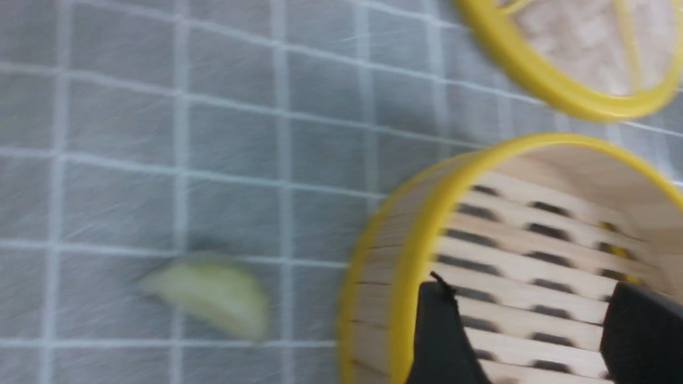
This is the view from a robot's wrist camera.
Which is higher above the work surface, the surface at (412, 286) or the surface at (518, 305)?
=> the surface at (412, 286)
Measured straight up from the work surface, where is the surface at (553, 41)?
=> 2.9cm
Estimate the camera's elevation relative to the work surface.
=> 23.3cm
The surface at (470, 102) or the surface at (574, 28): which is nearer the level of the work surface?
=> the surface at (470, 102)
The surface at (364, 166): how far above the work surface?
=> 0.0cm
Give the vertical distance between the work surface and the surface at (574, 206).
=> 3.4cm
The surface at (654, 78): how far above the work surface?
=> 2.6cm
